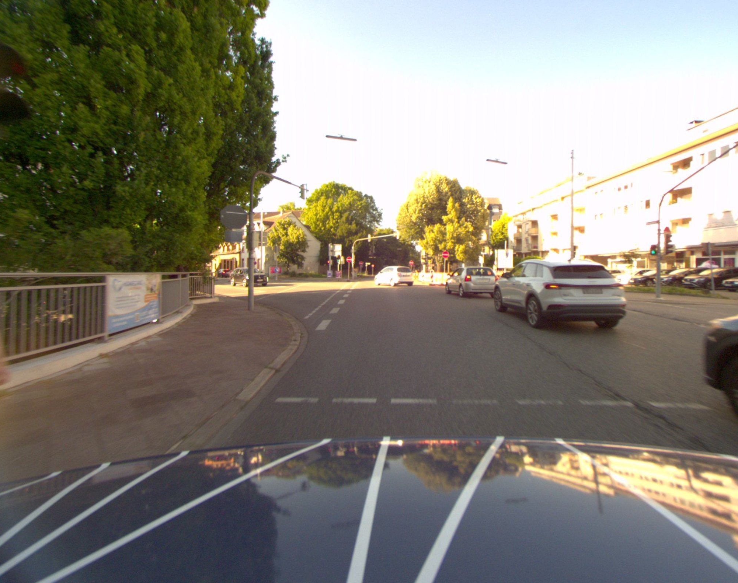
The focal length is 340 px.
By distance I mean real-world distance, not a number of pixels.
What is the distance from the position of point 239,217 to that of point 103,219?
4025mm

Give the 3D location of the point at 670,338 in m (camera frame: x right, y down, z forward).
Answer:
(7.01, 1.08, 7.47)

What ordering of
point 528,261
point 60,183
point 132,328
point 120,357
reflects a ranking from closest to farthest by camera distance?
point 120,357, point 132,328, point 60,183, point 528,261

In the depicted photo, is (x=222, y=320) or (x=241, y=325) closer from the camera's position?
(x=241, y=325)

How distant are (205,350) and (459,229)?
46977mm

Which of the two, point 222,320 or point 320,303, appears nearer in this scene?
point 222,320

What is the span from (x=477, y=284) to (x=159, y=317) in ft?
37.2

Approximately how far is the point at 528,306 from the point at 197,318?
9.61m

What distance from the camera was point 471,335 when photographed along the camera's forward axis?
8.12 meters

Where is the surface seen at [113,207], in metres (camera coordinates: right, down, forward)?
(-6.70, -2.24, 9.11)

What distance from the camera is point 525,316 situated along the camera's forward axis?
801cm

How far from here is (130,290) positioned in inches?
264

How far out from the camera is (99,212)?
9.17m

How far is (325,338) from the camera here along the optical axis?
26.4 ft

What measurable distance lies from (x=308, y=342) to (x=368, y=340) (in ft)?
4.46

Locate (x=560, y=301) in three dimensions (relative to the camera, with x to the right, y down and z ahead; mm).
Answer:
(3988, 203, 6746)

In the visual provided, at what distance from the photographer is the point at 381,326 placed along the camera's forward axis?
31.7 feet

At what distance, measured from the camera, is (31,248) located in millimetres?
8163

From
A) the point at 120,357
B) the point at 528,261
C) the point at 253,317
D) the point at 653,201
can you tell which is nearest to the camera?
the point at 120,357

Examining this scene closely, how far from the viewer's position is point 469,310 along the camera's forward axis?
12522 millimetres

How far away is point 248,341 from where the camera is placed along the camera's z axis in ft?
24.8

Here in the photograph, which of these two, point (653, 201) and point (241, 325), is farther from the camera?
point (653, 201)

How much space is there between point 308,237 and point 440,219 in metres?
24.5
